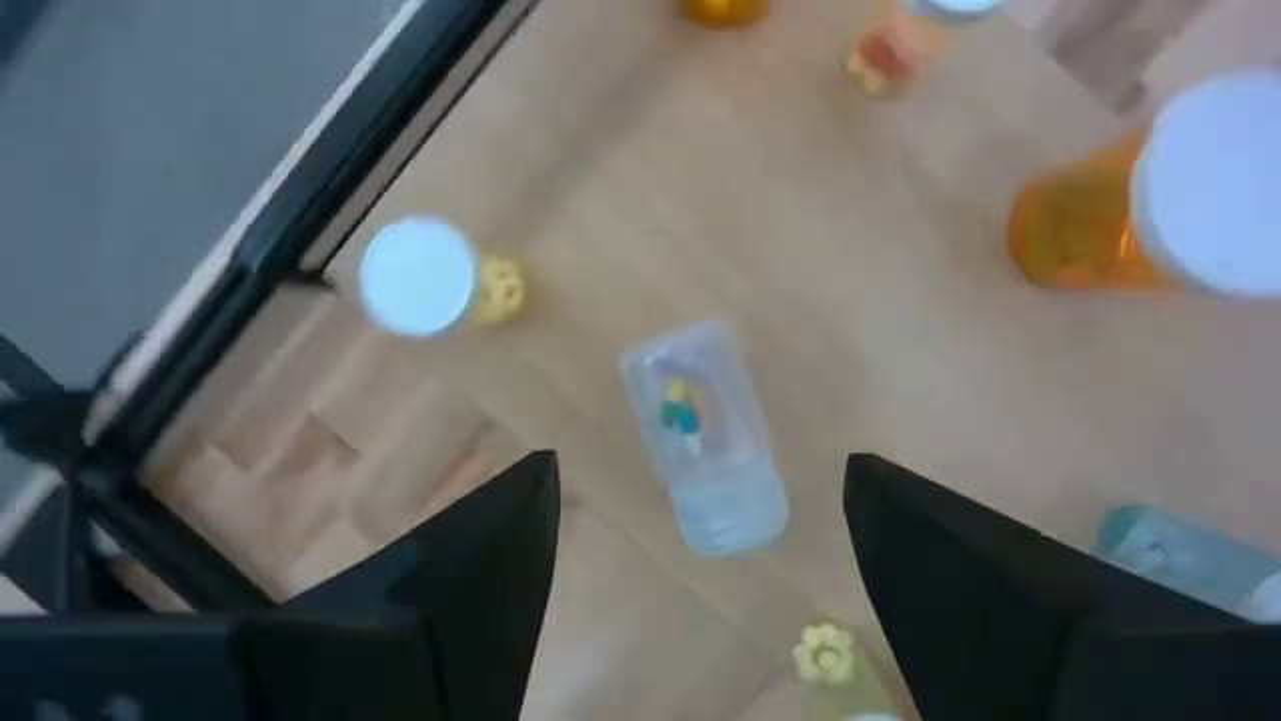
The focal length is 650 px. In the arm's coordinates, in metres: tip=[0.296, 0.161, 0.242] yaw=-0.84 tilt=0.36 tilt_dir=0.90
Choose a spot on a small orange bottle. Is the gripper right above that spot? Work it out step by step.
Small orange bottle: at (1153, 217)
Where the gripper would land: (698, 428)
Offset right in the image: about 0.092 m
Offset up in the image: about 0.049 m
Image right, in the arm's axes = (cos(yaw), sin(yaw)) = (cos(-0.84), sin(-0.84)) = (0.667, -0.745)
Image up, in the arm's axes = (-sin(yaw), cos(yaw)) = (0.745, 0.667)
Move = offset right * image right + offset up * image up = 0.092 * (0.667, -0.745) + 0.049 * (0.745, 0.667) = (0.098, -0.036) m
Target = tip + move = (0.296, 0.161) + (0.098, -0.036) = (0.394, 0.125) m
Length of the move = sqrt(0.098^2 + (-0.036)^2) = 0.104 m
Lined up (within 0.02 m)? 0.104 >= 0.02, so no
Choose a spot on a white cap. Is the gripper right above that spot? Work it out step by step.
White cap: at (1207, 173)
Where the gripper would land: (698, 428)
Offset right in the image: about 0.102 m
Offset up in the image: about 0.058 m
Image right, in the arm's axes = (cos(yaw), sin(yaw)) = (cos(-0.84), sin(-0.84)) = (0.667, -0.745)
Image up, in the arm's axes = (-sin(yaw), cos(yaw)) = (0.745, 0.667)
Move = offset right * image right + offset up * image up = 0.102 * (0.667, -0.745) + 0.058 * (0.745, 0.667) = (0.111, -0.037) m
Target = tip + move = (0.296, 0.161) + (0.111, -0.037) = (0.407, 0.124) m
Length of the move = sqrt(0.111^2 + (-0.037)^2) = 0.117 m
Lined up (within 0.02 m)? 0.117 >= 0.02, so no
